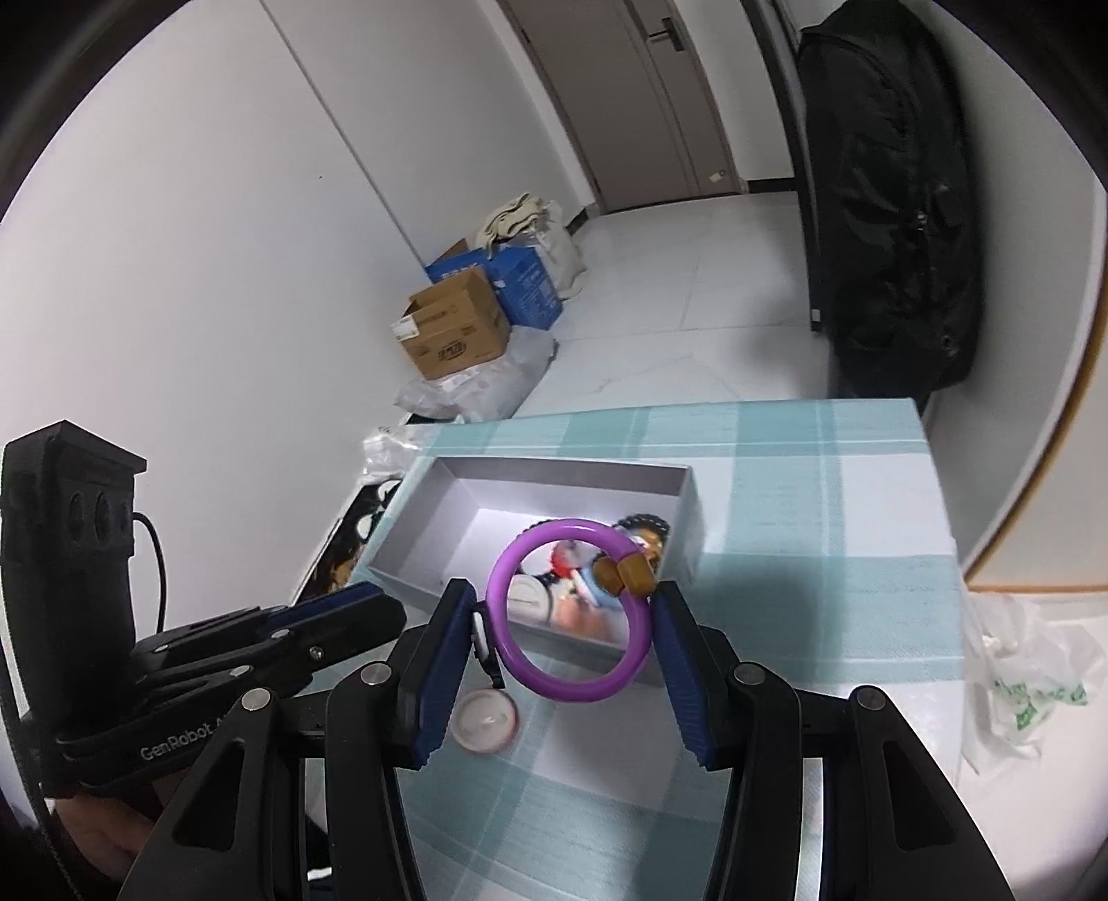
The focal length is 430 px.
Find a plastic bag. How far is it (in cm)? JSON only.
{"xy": [486, 392], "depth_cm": 106.7}
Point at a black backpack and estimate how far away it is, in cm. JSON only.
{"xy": [898, 267], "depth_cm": 25.5}
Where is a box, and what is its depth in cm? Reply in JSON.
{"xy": [451, 326], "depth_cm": 106.0}
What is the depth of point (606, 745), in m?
0.185
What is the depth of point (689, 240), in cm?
153.3
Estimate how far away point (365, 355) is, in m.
1.078
